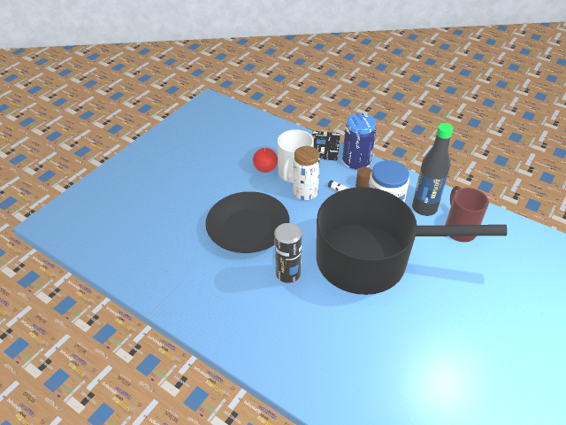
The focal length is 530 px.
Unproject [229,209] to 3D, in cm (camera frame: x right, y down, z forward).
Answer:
(-12.5, -0.7, 124.6)

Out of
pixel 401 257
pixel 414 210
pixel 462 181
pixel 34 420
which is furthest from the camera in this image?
pixel 462 181

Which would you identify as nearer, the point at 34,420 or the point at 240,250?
the point at 240,250

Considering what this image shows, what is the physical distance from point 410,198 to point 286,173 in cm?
30.5

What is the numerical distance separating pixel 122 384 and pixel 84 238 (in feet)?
2.798

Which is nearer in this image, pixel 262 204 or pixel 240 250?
pixel 240 250

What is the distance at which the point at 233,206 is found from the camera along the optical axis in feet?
4.106

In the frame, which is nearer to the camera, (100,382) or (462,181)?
(100,382)

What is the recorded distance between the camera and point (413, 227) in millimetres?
1083

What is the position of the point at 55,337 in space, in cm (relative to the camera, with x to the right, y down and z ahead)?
(-84.4, 46.4, 198.2)

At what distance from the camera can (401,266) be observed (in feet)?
3.487

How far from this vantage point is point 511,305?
3.504 ft

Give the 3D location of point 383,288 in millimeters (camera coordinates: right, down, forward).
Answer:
(203, 153, 1083)

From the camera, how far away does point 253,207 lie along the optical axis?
125.5 cm

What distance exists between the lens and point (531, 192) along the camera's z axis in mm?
2497

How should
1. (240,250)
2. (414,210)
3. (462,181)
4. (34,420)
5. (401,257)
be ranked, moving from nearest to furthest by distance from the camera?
1. (401,257)
2. (240,250)
3. (414,210)
4. (34,420)
5. (462,181)

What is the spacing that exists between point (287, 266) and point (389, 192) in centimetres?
27.8

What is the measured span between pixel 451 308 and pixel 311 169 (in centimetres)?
41.8

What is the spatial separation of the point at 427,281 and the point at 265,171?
1.548ft

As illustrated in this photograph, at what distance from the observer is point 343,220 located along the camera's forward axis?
1.203m

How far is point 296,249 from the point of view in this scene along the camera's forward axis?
1.035 metres

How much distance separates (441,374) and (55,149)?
2.374m

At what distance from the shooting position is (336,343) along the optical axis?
3.324 ft
